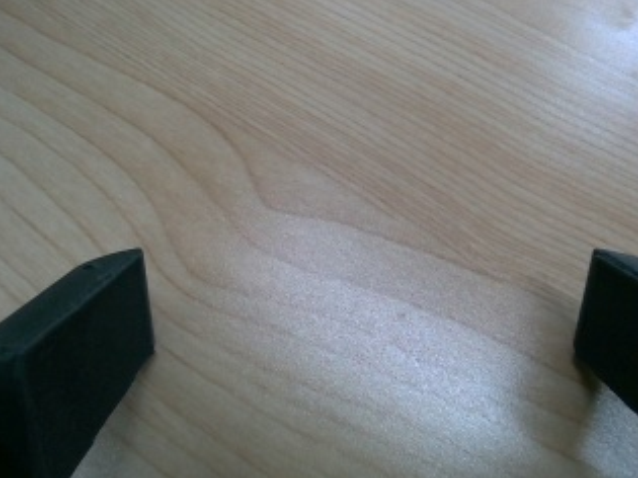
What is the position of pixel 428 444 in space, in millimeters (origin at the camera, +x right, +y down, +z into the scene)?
(22, 42, 90)

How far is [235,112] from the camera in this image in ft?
0.413

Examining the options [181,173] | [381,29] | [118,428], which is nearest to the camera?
[118,428]

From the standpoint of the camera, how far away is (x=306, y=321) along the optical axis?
0.101m

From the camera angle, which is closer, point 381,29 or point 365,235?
point 365,235

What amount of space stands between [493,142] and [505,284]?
41mm

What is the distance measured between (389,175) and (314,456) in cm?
7.0

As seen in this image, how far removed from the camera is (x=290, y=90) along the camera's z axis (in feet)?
0.424

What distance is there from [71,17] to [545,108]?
15.1cm

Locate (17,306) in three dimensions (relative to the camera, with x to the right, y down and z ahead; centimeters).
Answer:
(-7.0, 1.6, 10.2)

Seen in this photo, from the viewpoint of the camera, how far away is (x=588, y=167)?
0.117 m

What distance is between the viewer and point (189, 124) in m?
0.125

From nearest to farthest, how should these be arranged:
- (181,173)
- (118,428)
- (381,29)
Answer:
(118,428) → (181,173) → (381,29)

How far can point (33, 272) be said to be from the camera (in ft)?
0.348

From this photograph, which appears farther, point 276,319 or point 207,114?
point 207,114

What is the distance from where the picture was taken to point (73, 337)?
0.207ft

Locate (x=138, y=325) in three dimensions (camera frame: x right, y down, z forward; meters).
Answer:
(-0.033, 0.016, 0.080)

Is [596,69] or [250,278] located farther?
[596,69]

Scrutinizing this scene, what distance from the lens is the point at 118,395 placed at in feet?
0.245

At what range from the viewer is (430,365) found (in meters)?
0.096

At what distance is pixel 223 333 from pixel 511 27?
0.416ft

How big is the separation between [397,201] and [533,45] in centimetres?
7.2

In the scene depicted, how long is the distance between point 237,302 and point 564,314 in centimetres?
7.6
